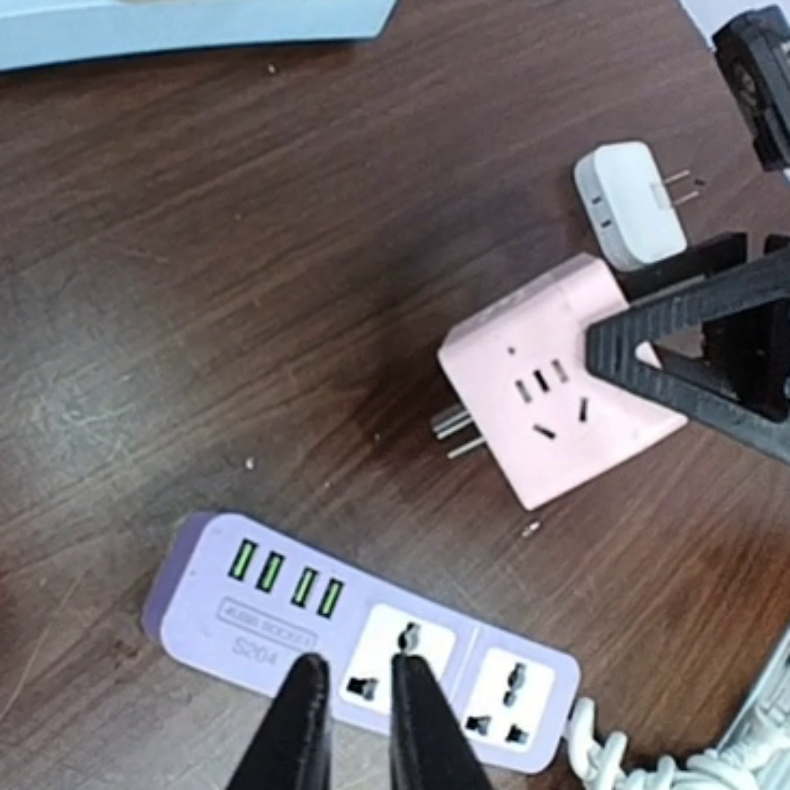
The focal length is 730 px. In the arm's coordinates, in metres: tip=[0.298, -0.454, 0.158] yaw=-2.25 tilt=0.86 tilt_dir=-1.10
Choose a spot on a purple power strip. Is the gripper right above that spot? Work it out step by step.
Purple power strip: at (246, 599)
Where the gripper would land: (183, 614)
Error right in the image ≈ 0.019 m
Error up in the image ≈ 0.005 m
Image right, in the arm's axes = (cos(yaw), sin(yaw)) = (cos(-2.25), sin(-2.25)) = (-0.628, -0.778)
Image up, in the arm's axes = (-sin(yaw), cos(yaw)) = (0.778, -0.628)
Move = error right × image right + error up × image up = 0.019 × (-0.628, -0.778) + 0.005 × (0.778, -0.628) = (-0.008, -0.018) m
New position = tip + move = (0.298, -0.454) + (-0.008, -0.018) = (0.290, -0.472) m
Distance to move = √((-0.008)² + (-0.018)²) = 0.01970 m
Lined up (within 0.02 m)? 0.01970 < 0.02, so yes
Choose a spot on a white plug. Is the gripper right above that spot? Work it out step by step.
White plug: at (621, 181)
Where the gripper would land: (183, 614)
Error right in the image ≈ 0.207 m
Error up in the image ≈ 0.199 m
Image right, in the arm's axes = (cos(yaw), sin(yaw)) = (cos(-2.25), sin(-2.25)) = (-0.628, -0.778)
Image up, in the arm's axes = (-sin(yaw), cos(yaw)) = (0.778, -0.628)
Move = error right × image right + error up × image up = 0.207 × (-0.628, -0.778) + 0.199 × (0.778, -0.628) = (0.025, -0.286) m
New position = tip + move = (0.298, -0.454) + (0.025, -0.286) = (0.323, -0.740) m
Distance to move = √(0.025² + (-0.286)²) = 0.287 m
Lined up (within 0.02 m)? 0.287 ≥ 0.02, so no
